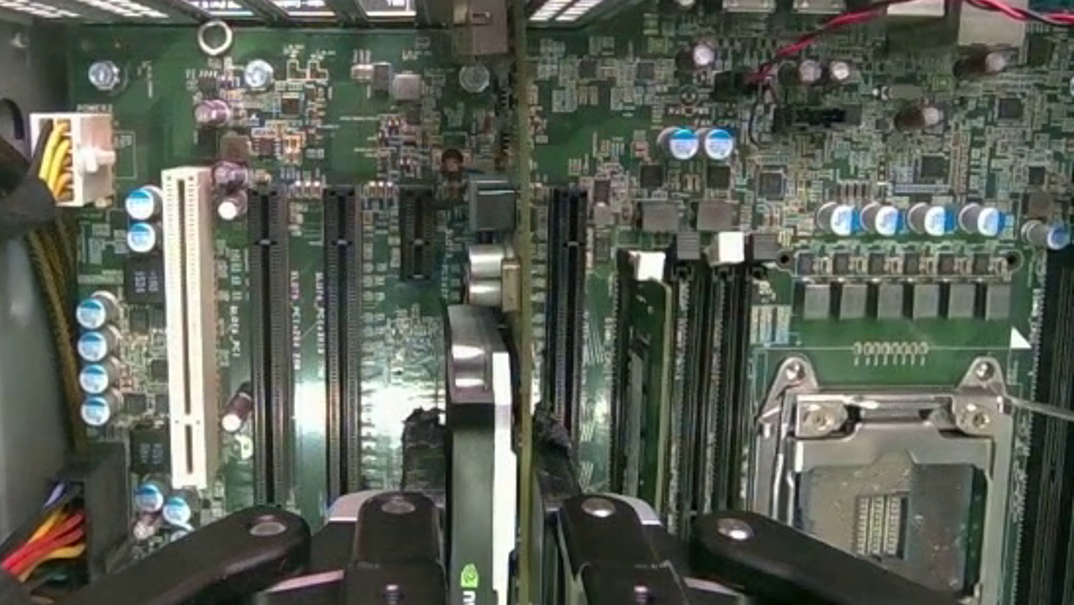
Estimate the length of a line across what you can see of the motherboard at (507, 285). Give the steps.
Real size: about 27.4 cm
Endpoints: (80, 257), (1042, 321)
Apparent size = sqrt((1042 - 80)^2 + (321 - 257)^2) = 964 px
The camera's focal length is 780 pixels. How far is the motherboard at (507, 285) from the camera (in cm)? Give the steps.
Distance = focal length * real size / apparent size = 780 * 27.4 / 964 = 22.2 cm
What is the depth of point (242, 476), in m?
0.220
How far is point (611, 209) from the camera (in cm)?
21.5
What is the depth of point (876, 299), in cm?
21.8
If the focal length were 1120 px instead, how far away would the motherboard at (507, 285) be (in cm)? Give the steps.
Distance = focal length * real size / apparent size = 1120 * 27.4 / 964 = 31.8 cm
